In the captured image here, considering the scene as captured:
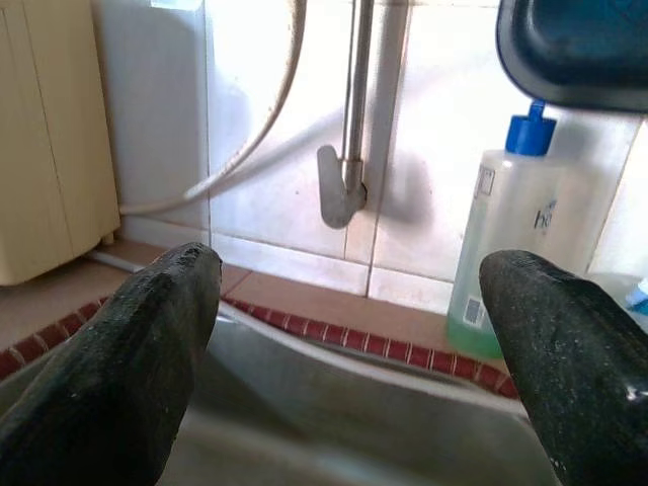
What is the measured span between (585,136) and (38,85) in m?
0.467

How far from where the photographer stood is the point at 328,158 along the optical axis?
1.087ft

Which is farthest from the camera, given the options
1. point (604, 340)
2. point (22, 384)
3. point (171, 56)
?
point (171, 56)

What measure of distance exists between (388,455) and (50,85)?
1.517 ft

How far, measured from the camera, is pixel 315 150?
15.89 inches

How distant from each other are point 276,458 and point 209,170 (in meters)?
0.312

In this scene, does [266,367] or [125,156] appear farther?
[125,156]

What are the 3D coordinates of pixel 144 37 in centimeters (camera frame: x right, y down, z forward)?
(-18.7, -20.8, 42.2)

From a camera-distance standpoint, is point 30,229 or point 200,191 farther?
point 200,191

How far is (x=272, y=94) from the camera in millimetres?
400

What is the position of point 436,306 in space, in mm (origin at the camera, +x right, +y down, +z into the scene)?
(118, 72, 419)

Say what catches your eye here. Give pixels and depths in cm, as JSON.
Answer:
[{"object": "tap pipe", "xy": [355, 102], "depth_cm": 34.3}]

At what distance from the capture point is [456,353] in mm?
364

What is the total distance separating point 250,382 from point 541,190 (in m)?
0.315

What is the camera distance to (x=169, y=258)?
0.085 metres

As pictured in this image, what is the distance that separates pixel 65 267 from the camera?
1.444 feet

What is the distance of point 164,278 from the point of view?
7.5 cm

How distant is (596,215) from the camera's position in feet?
1.138
